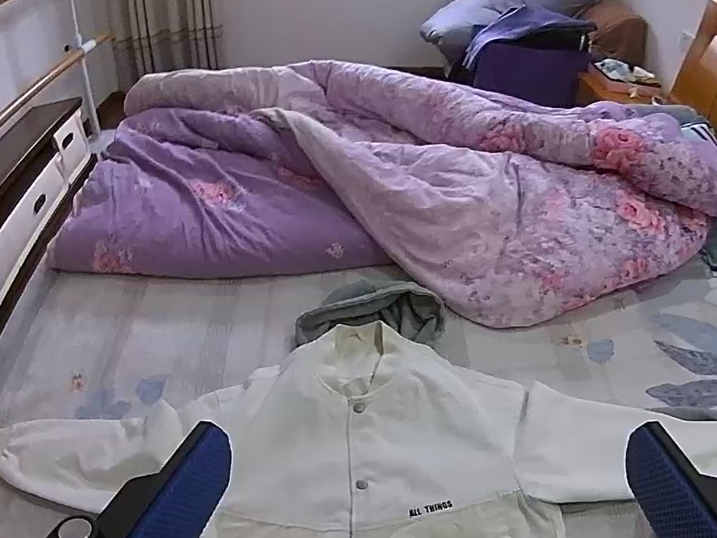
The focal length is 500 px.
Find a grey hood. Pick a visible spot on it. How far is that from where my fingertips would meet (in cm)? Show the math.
Where the fingertips would meet: at (433, 411), depth ≈ 13.1 cm
Grey hood: at (376, 310), depth ≈ 93.4 cm
Ahead = object depth - fingertip depth = 93.4 - 13.1 = 80.3 cm
Right of the fingertips ≈ -10.8 cm
Down from the fingertips ≈ 2.1 cm
Total distance = sqrt(ahead^2 + right^2 + down^2) = sqrt(80.3^2 + (-10.8)^2 + 2.1^2) = 81.1 cm
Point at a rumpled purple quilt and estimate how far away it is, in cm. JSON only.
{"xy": [396, 184], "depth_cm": 98.3}
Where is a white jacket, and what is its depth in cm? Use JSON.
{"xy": [380, 535], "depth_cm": 59.9}
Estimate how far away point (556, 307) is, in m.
0.934
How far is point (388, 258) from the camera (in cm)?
103.3
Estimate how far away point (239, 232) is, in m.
0.992
